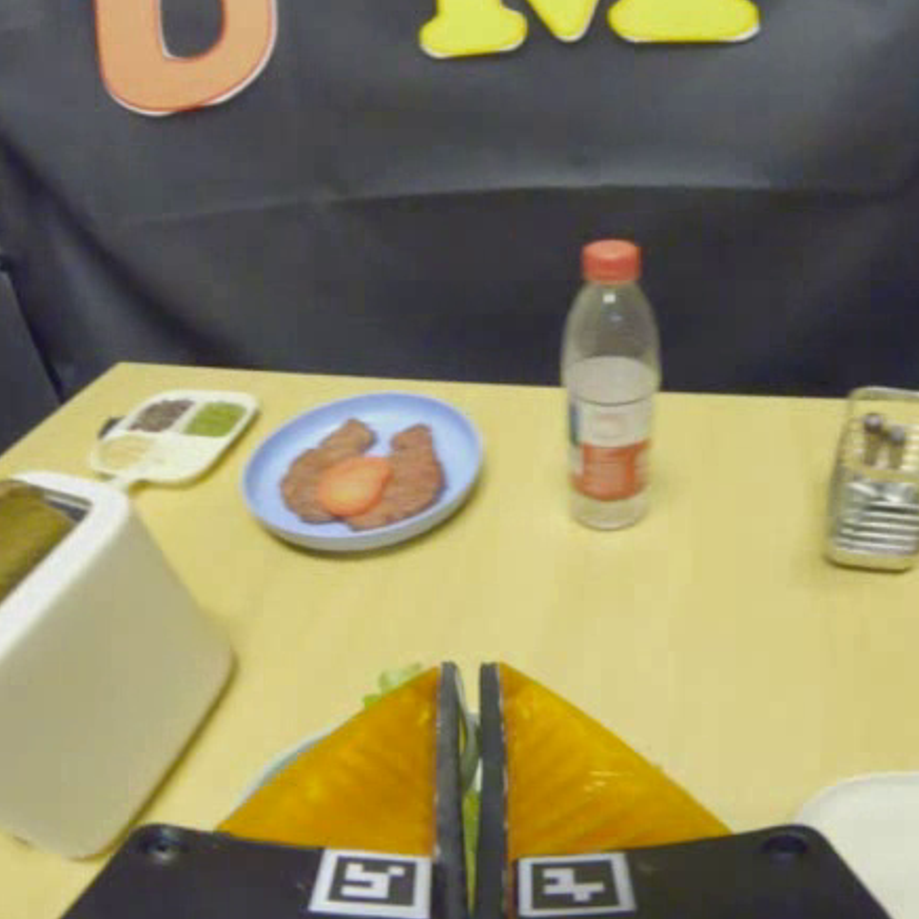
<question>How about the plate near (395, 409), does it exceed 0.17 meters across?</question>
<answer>yes</answer>
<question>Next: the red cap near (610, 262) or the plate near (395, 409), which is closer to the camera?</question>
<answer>Looks like the red cap.</answer>
